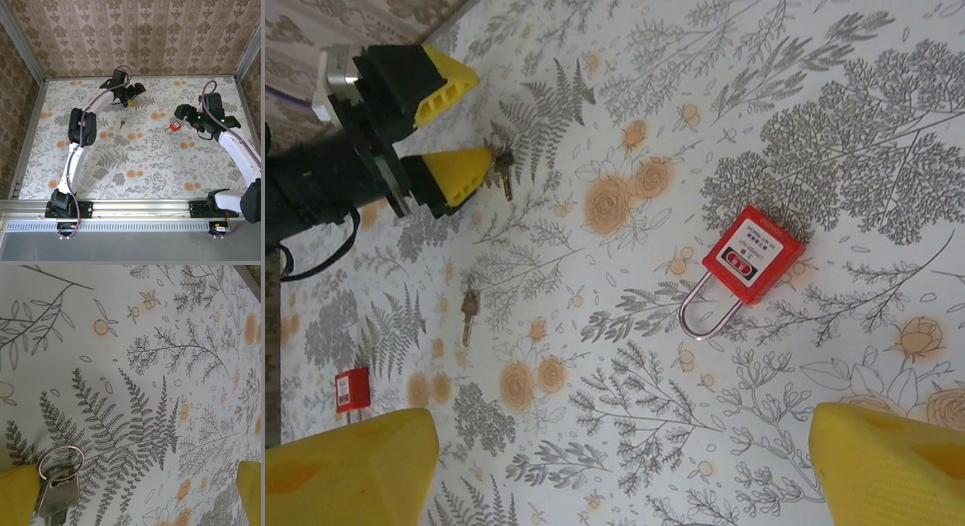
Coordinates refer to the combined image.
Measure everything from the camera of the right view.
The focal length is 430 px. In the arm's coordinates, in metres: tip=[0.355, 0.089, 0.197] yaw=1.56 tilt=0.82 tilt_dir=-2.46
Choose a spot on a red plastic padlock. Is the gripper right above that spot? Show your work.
Red plastic padlock: pixel (752, 257)
Where the gripper would land: (802, 364)
Offset right in the image ≈ -0.018 m
Offset up in the image ≈ 0.060 m
Image right, in the arm's axes = (cos(yaw), sin(yaw)) = (cos(1.56), sin(1.56)) = (0.011, 1.000)
Image up, in the arm's axes = (-sin(yaw), cos(yaw)) = (-1.000, 0.011)
Move = offset right × image right + offset up × image up = -0.018 × (0.011, 1.000) + 0.060 × (-1.000, 0.011) = (-0.060, -0.017) m
Goal = tip + move = (0.355, 0.089) + (-0.060, -0.017) = (0.295, 0.072) m
Distance to move = √((-0.060)² + (-0.017)²) = 0.062 m
Lined up (within 0.02 m)? 0.062 ≥ 0.02, so no
